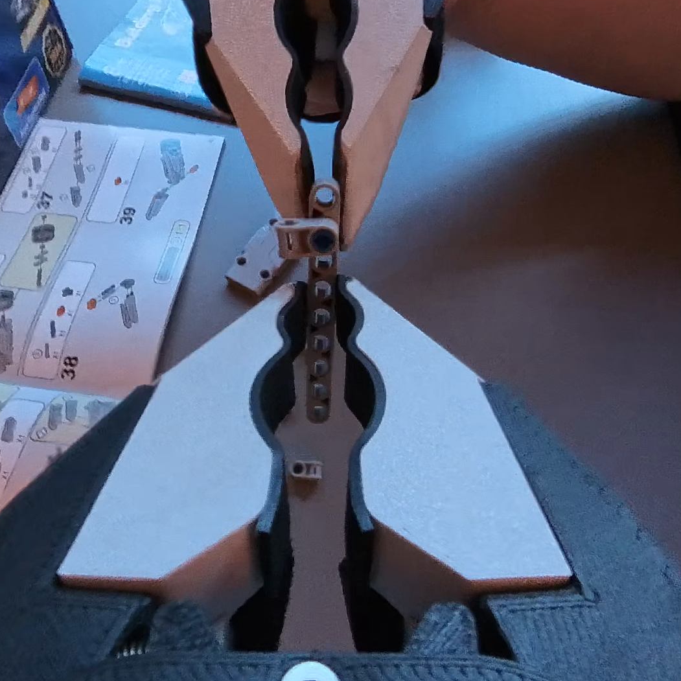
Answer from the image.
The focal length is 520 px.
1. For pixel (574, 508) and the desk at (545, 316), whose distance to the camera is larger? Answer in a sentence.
Of the pair pixel (574, 508) and the desk at (545, 316), the one farther out is the desk at (545, 316).
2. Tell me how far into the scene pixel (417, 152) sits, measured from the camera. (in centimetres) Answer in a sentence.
Pixel (417, 152) appears at a camera distance of 34.0 centimetres.
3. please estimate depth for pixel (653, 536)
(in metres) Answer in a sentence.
The distance from the camera to pixel (653, 536) is 0.247 metres.
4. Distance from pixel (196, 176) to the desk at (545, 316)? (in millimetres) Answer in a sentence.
From the desk at (545, 316) to pixel (196, 176) it is 225 millimetres.
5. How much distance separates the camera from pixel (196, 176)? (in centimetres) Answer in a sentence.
Seen from the camera, pixel (196, 176) lies at a depth of 32.4 centimetres.
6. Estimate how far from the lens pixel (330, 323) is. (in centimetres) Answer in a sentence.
From the viewpoint of this photo, pixel (330, 323) is 13.5 centimetres away.
